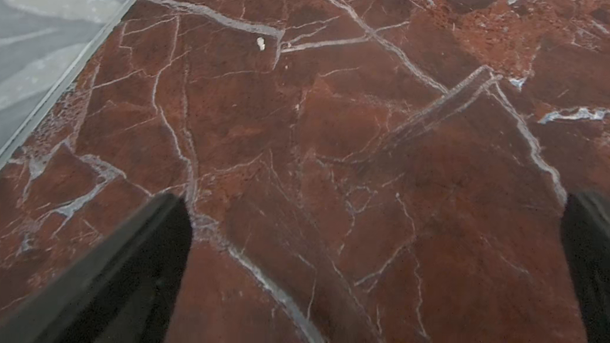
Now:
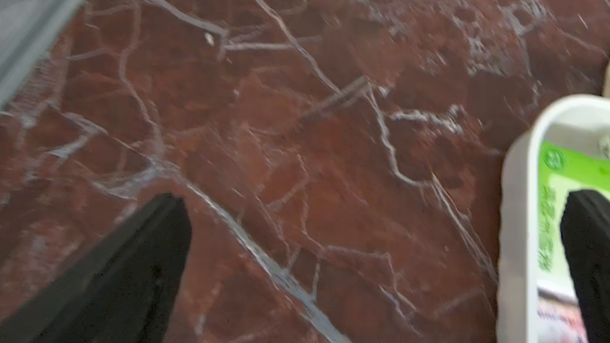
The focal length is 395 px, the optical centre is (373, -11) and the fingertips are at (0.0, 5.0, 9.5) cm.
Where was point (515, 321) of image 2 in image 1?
out of view
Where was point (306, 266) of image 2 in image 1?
out of view
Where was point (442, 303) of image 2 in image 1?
out of view
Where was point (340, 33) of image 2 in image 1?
[435, 14]
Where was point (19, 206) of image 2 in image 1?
[4, 292]
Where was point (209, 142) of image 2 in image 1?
[261, 181]
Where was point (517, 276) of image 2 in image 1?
out of view
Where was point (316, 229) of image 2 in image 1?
[443, 327]
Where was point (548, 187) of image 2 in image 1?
out of view
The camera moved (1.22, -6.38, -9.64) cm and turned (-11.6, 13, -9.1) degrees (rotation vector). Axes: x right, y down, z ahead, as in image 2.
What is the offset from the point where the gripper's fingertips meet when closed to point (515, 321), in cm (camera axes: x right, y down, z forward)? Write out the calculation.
Same point in image 1: out of view, so can't triangulate
Estimated depth ≈ 21.5 cm
Right of the camera ≈ 7.8 cm
Down from the camera ≈ 16.9 cm
Offset = (right, down, depth) − fingertips = (7.8, 16.9, 21.5) − (0.0, 5.0, 9.5) = (7.8, 11.9, 12.0) cm
Is that point where the fingertips would close? no
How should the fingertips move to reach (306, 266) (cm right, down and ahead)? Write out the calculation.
Same point in image 1: out of view, so can't triangulate
Estimated depth ≈ 24.4 cm
Right of the camera ≈ -4.2 cm
Down from the camera ≈ 16.0 cm
Offset = (right, down, depth) − fingertips = (-4.2, 16.0, 24.4) − (0.0, 5.0, 9.5) = (-4.2, 11.0, 14.9) cm
Is that point where the fingertips would close? no
